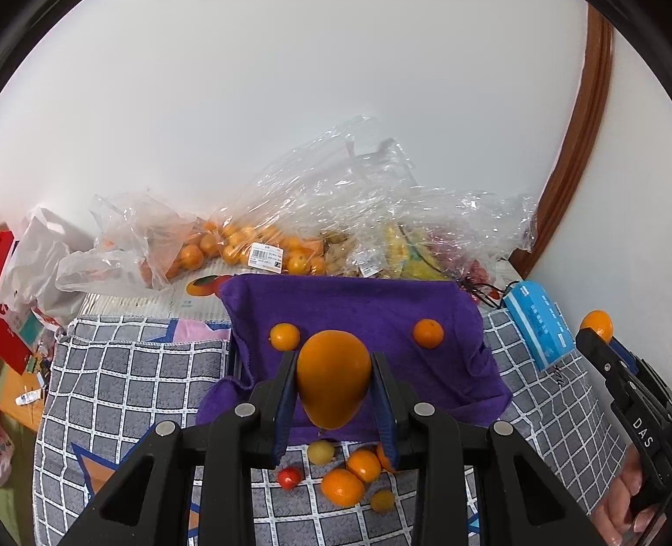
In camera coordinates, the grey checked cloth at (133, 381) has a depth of 23.0 centimeters.
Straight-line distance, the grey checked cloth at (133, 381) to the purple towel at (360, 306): 32.0 centimeters.
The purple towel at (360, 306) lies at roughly 38.0 centimeters from the camera.
